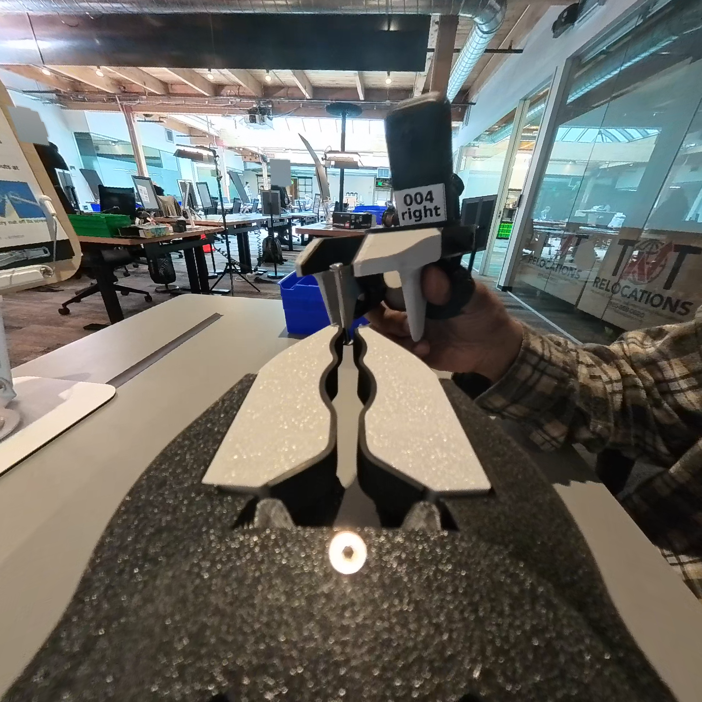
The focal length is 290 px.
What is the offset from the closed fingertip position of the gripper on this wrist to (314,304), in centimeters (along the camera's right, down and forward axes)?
(-6.8, -7.7, 40.5)

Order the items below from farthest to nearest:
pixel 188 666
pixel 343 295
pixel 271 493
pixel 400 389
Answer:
pixel 343 295 > pixel 400 389 > pixel 271 493 > pixel 188 666

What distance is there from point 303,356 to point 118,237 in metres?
2.528

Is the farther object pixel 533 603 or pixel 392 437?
pixel 392 437

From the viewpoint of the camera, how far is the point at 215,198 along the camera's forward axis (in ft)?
15.196

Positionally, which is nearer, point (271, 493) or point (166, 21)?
point (271, 493)

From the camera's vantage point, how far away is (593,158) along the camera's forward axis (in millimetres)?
2643

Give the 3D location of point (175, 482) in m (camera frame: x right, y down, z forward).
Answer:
(-0.038, 0.028, 0.063)

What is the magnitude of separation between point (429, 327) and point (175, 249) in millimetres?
2673

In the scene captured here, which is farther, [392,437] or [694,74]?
[694,74]

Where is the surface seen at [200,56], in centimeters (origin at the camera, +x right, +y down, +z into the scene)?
(-180.1, -352.1, 351.6)

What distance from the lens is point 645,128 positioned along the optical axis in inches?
84.91

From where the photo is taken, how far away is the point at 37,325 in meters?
2.340

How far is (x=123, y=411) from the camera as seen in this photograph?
1.176 ft

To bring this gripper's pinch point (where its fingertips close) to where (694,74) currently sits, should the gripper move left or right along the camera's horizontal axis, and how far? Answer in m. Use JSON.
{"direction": "right", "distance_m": 2.136}

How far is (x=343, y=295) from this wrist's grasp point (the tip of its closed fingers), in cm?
2.0

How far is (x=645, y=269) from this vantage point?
217.1 centimetres

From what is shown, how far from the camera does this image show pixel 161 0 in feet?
9.531

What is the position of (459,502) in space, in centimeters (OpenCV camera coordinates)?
(2.3, 3.2, 6.2)

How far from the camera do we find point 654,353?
30.3cm

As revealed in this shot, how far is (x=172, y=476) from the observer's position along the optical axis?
6.5 cm

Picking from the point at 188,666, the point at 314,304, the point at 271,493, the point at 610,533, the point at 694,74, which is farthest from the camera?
the point at 694,74

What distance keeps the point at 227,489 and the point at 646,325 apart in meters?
3.007

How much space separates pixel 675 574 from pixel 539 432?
0.412 ft

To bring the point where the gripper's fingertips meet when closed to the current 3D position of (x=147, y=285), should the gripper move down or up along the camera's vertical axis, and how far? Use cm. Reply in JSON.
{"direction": "up", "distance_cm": 77.5}

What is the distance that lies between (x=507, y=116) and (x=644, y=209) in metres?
3.536
